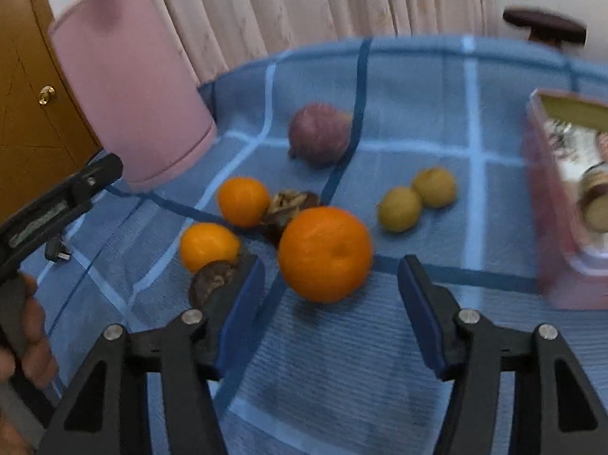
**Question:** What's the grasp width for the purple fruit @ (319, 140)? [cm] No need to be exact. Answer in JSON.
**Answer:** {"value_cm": 5}

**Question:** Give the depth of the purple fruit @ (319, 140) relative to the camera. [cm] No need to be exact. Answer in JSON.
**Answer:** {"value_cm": 20}

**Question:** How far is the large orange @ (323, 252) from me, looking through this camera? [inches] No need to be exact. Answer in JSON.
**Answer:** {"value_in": 5}

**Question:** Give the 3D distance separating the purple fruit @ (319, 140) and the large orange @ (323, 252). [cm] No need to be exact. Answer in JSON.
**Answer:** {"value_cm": 10}

